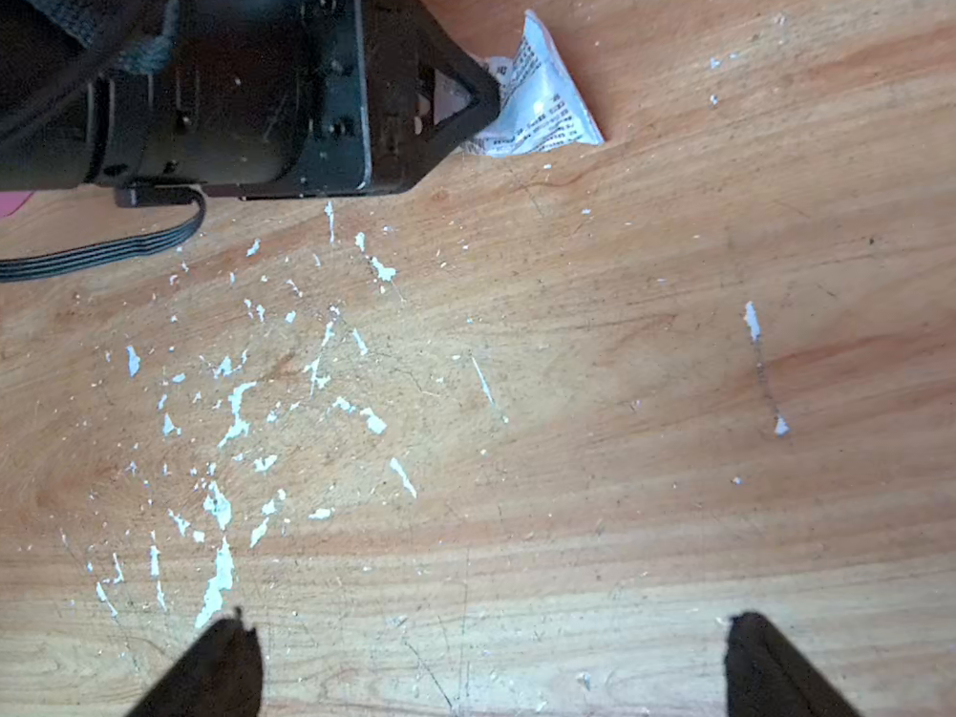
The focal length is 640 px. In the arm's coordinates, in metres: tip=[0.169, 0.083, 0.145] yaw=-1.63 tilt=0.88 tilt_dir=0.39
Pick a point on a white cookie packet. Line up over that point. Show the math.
White cookie packet: at (541, 119)
Going straight down, the gripper lands at: (680, 574)
Offset right in the image ≈ -0.043 m
Offset up in the image ≈ 0.165 m
Image right, in the arm's axes = (cos(yaw), sin(yaw)) = (cos(-1.63), sin(-1.63)) = (-0.059, -0.998)
Image up, in the arm's axes = (-sin(yaw), cos(yaw)) = (0.998, -0.059)
Move = offset right × image right + offset up × image up = -0.043 × (-0.059, -0.998) + 0.165 × (0.998, -0.059) = (0.167, 0.033) m
New position = tip + move = (0.169, 0.083) + (0.167, 0.033) = (0.336, 0.116) m
Distance to move = √(0.167² + 0.033²) = 0.170 m
Lined up already (within 0.02 m)? 0.170 ≥ 0.02, so no
